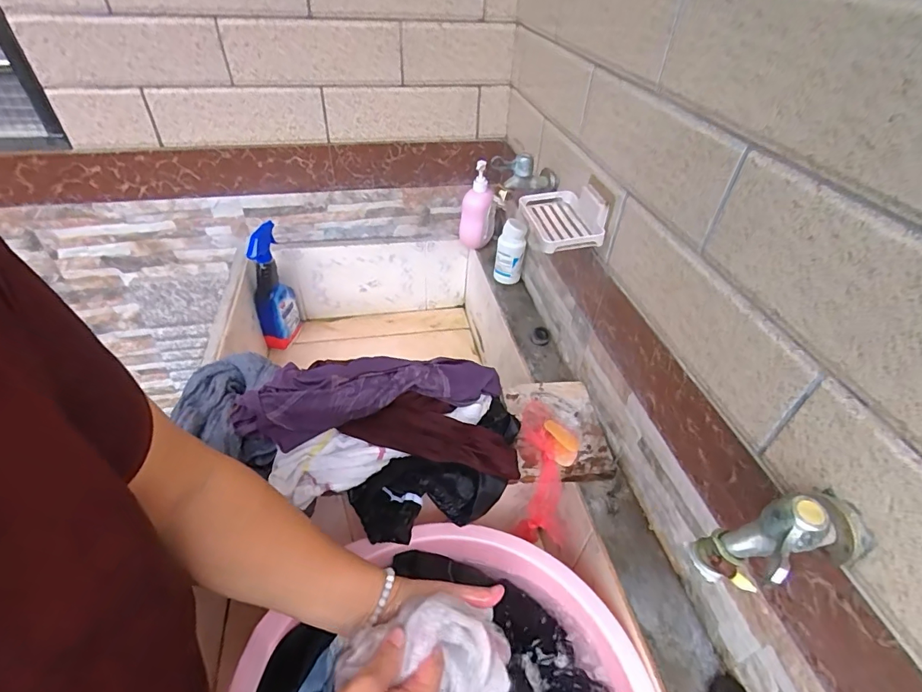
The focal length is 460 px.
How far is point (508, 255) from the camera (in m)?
0.91
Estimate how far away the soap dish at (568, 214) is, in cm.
62.2
